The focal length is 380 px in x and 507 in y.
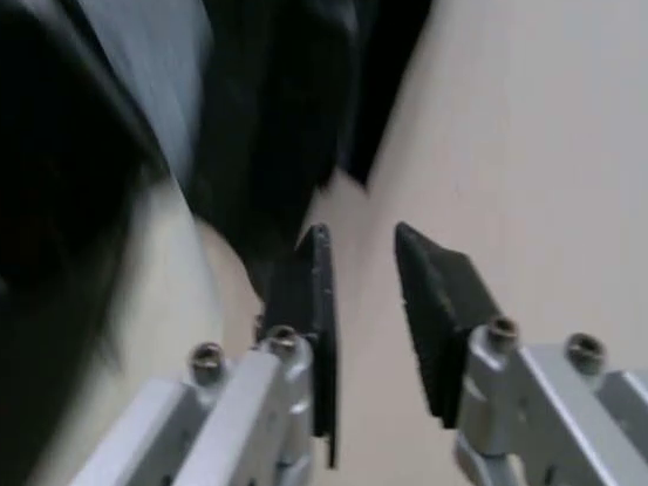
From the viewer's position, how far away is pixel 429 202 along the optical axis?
375 mm

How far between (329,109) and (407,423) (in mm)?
250

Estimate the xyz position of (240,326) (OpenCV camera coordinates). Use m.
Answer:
(-0.096, 0.072, 0.437)

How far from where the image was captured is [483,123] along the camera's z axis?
0.357m

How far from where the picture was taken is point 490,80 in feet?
1.157

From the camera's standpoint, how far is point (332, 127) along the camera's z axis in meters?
0.335

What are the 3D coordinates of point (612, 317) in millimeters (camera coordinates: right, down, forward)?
(256, 50, 340)

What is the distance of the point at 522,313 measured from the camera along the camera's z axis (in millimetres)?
360

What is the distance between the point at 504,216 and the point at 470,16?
0.464 ft

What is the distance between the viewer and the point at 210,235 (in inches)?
16.90

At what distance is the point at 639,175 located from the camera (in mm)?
330

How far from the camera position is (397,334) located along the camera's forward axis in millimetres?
391

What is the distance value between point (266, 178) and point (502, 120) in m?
0.223

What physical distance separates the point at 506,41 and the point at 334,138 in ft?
0.559

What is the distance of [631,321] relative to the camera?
0.337 m

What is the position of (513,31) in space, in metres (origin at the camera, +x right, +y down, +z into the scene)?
(0.171, -0.143, 0.345)

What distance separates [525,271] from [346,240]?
171 mm
